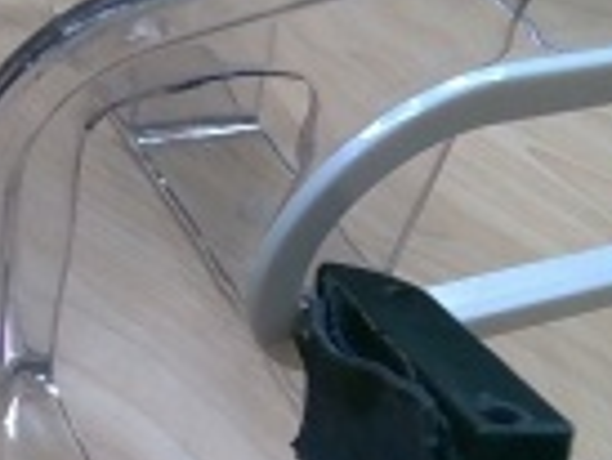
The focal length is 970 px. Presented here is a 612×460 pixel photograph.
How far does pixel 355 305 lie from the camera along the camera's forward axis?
0.328 feet

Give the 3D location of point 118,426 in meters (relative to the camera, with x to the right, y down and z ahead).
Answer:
(-0.043, 0.045, 0.219)

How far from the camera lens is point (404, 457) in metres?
0.086

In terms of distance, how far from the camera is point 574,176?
338mm

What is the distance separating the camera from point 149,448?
21.7cm

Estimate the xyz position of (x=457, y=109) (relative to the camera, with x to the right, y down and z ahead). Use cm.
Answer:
(1.4, -1.2, 10.2)

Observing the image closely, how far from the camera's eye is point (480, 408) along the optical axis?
82 mm

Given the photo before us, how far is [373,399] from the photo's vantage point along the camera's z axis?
0.091 meters

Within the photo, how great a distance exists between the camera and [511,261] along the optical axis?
299 mm

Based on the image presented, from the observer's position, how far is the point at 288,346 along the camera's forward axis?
0.111 meters

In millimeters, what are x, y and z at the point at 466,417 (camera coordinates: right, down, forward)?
(12, 15, 80)

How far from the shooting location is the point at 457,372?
88 millimetres
